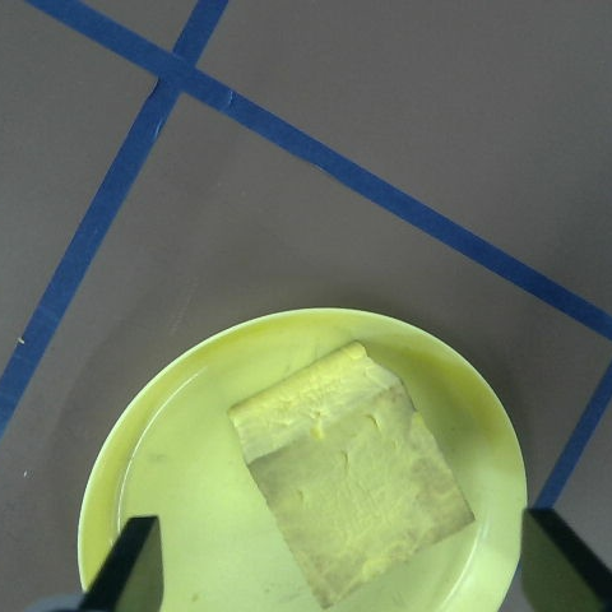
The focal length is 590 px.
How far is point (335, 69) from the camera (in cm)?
23.5
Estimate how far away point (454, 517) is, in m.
0.201
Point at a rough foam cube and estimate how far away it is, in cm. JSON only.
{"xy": [353, 491], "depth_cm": 19.4}
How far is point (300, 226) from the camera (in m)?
0.240
